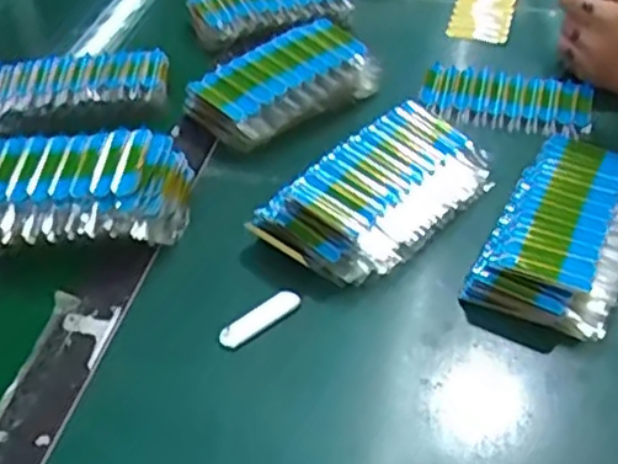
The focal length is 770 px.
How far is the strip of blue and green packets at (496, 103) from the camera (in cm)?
69.1
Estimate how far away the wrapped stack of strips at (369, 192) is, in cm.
56.4
